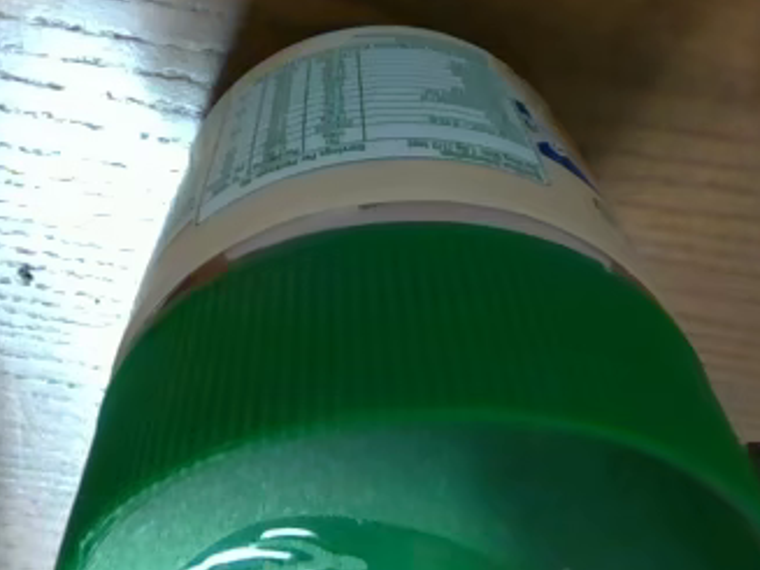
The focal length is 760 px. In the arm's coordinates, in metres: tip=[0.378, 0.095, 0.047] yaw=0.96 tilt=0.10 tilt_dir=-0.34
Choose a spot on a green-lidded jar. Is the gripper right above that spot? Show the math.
Green-lidded jar: pixel (382, 403)
Going straight down, the gripper lands at: (325, 268)
Offset right in the image ≈ 0.003 m
Offset up in the image ≈ 0.041 m (as if seen from straight overhead; perspective puts the point's pixel below the landing spot)
Image right, in the arm's axes = (cos(yaw), sin(yaw)) = (cos(0.96), sin(0.96)) = (0.574, 0.819)
Image up, in the arm's axes = (-sin(yaw), cos(yaw)) = (-0.819, 0.574)
Move = offset right × image right + offset up × image up = 0.003 × (0.574, 0.819) + 0.041 × (-0.819, 0.574) = (-0.032, 0.026) m
Goal = tip + move = (0.378, 0.095) + (-0.032, 0.026) = (0.346, 0.121) m
Length of the move = √((-0.032)² + 0.026²) = 0.041 m
Lined up (within 0.02 m)? 0.041 ≥ 0.02, so no
